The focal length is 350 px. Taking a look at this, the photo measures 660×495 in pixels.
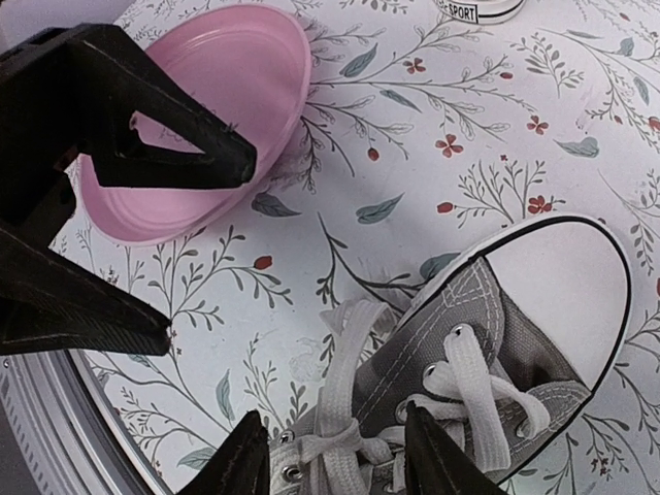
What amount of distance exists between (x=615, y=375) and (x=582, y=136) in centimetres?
12.8

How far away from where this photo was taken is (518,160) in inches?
6.47

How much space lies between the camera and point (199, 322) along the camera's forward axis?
19.1 centimetres

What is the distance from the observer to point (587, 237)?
109mm

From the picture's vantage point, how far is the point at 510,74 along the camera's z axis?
6.97 inches

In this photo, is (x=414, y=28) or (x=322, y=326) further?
(x=414, y=28)

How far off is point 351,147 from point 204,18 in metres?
0.179

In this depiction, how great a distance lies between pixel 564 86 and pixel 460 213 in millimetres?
112

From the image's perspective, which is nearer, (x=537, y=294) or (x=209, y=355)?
(x=537, y=294)

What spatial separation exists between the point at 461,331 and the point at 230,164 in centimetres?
9.4

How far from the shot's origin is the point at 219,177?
0.116m

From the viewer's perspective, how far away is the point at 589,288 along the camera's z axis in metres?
0.103

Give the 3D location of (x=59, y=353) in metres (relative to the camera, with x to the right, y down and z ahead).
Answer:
(-0.229, 0.091, 0.225)

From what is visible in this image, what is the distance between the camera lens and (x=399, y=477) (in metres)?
0.090

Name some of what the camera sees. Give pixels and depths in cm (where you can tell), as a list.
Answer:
- laces (468,387)
- pink plate (226,103): 22.3 cm

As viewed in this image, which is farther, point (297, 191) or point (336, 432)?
point (297, 191)

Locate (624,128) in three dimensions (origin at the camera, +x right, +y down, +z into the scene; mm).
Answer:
(172, -69, 149)

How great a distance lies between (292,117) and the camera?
17.6 centimetres
